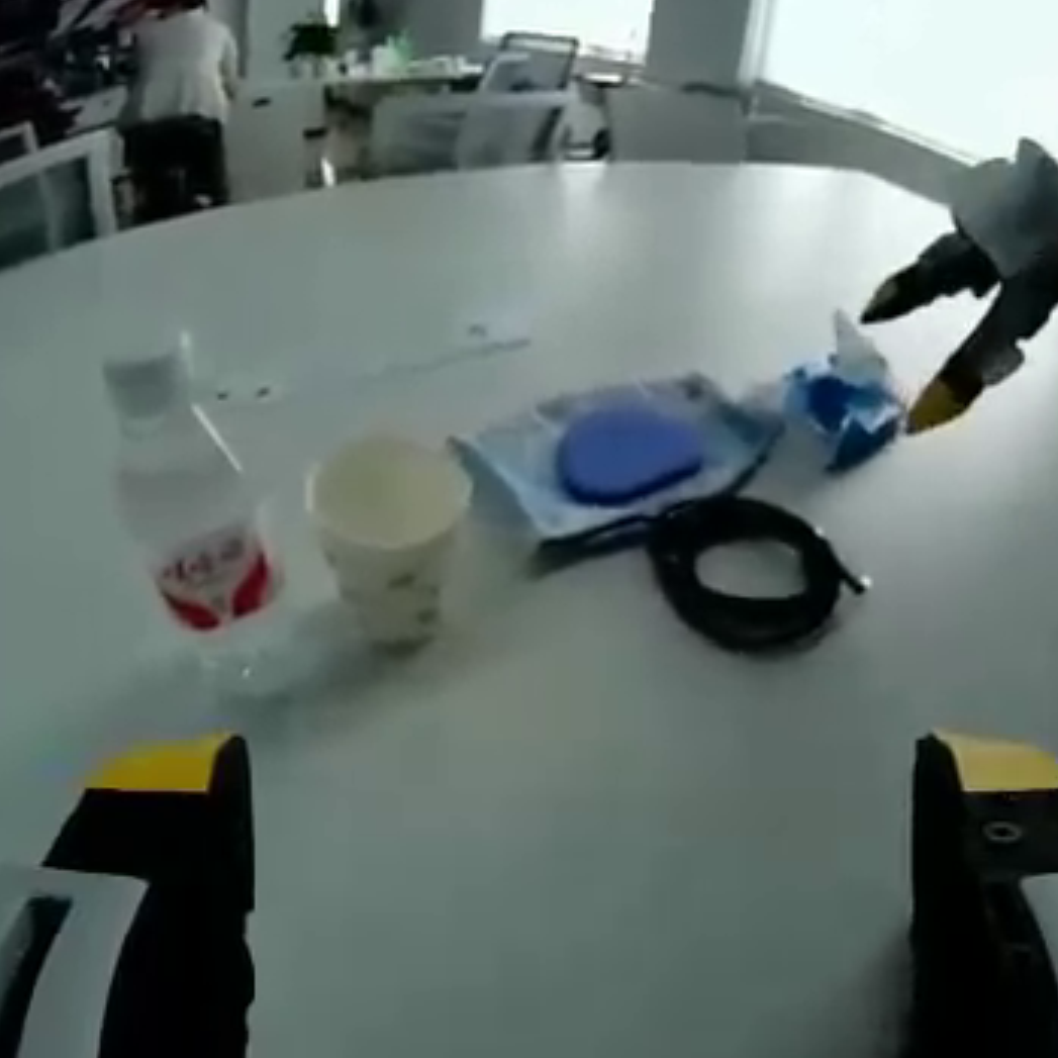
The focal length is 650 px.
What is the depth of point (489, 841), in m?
0.227
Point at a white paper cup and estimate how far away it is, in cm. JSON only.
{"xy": [389, 498], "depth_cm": 28.8}
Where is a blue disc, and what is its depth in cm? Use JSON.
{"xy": [619, 453], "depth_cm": 40.9}
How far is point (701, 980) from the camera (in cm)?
18.4
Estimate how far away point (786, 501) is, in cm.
40.5
